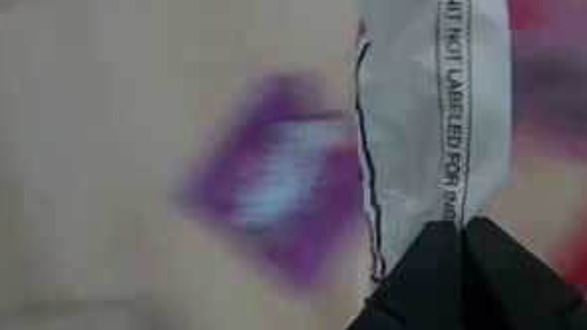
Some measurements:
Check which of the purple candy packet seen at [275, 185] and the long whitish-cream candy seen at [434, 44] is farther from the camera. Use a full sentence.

Of the purple candy packet seen at [275, 185] and the long whitish-cream candy seen at [434, 44], the one with the larger depth is the purple candy packet.

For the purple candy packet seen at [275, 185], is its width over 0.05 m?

Yes

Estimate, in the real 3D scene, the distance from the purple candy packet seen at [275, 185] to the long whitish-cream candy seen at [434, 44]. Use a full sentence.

In the real scene, the purple candy packet seen at [275, 185] and the long whitish-cream candy seen at [434, 44] are separated by 181 mm, point to point.

